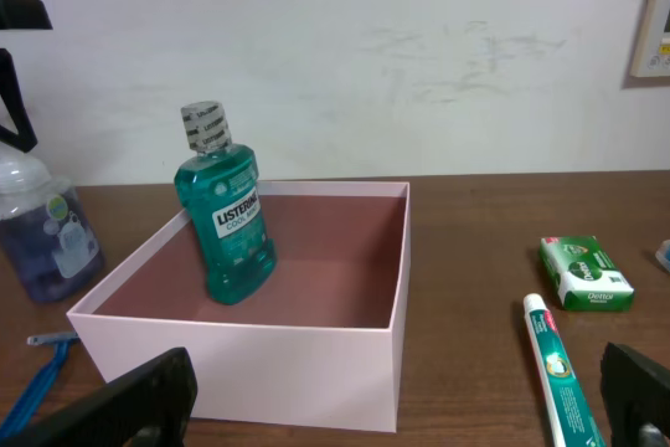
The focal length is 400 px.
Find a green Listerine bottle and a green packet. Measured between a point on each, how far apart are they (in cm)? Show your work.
Green Listerine bottle: pixel (218, 174), depth ~ 31.8 cm
Green packet: pixel (593, 287), depth ~ 34.0 cm
Offset across the image ~ 32.2 cm
Depth offset = 34.0 - 31.8 = 2.2 cm
Total distance = sqrt(offset across the image**2 + depth offset**2) = sqrt(32.2**2 + 2.2**2) = 32.3 cm
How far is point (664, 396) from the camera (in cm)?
7.2
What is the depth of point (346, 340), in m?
0.215
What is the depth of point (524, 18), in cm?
52.2
